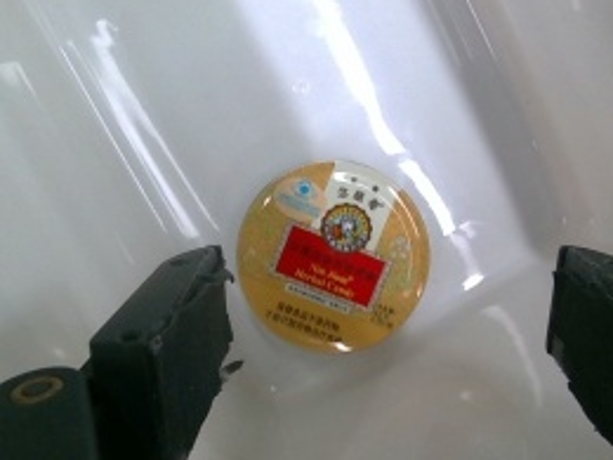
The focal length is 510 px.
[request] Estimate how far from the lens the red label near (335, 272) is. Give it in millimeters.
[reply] 191 mm.
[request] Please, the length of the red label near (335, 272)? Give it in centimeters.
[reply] My estimate is 3.7 cm.
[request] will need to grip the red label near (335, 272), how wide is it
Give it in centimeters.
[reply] My estimate is 1.5 cm.
